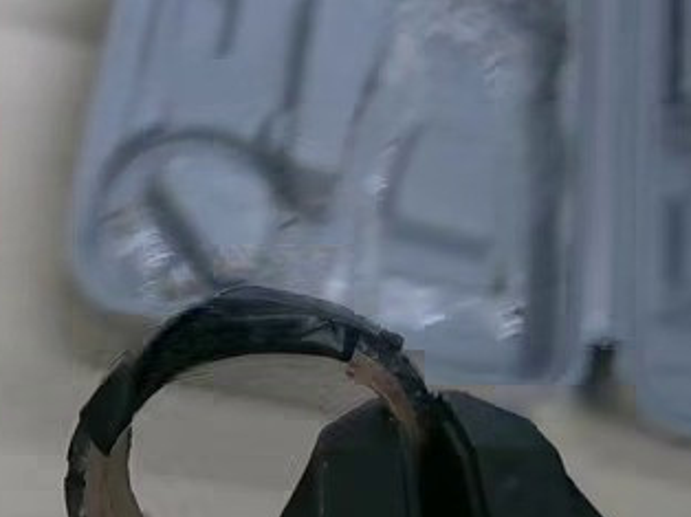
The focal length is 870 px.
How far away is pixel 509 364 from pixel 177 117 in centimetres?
9.7

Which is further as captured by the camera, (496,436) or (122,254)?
(122,254)

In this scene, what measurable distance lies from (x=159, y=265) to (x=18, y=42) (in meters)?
0.07

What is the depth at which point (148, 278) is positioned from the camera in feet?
0.63

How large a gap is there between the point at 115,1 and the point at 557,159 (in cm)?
11.6

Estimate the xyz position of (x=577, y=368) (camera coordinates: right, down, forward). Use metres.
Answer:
(0.057, 0.027, 0.212)

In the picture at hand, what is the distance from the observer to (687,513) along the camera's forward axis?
21.0 cm

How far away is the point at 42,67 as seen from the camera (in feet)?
0.68

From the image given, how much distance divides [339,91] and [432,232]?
1.63 inches

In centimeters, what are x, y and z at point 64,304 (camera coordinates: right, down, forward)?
(-6.2, 1.0, 19.1)

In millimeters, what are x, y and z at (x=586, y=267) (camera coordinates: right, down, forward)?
(61, 2, 221)

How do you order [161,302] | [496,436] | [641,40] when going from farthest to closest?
[641,40] → [161,302] → [496,436]

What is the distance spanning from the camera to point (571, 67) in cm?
23.9

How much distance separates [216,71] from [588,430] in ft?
0.41

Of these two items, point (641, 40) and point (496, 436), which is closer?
point (496, 436)

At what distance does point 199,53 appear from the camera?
20.8cm

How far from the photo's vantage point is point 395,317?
204 millimetres

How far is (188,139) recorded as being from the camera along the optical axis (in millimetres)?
201

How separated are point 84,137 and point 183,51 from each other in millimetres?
33

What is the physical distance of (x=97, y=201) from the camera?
193 mm

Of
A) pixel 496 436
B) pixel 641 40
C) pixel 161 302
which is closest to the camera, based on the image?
pixel 496 436

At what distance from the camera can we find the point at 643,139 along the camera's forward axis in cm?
23.4
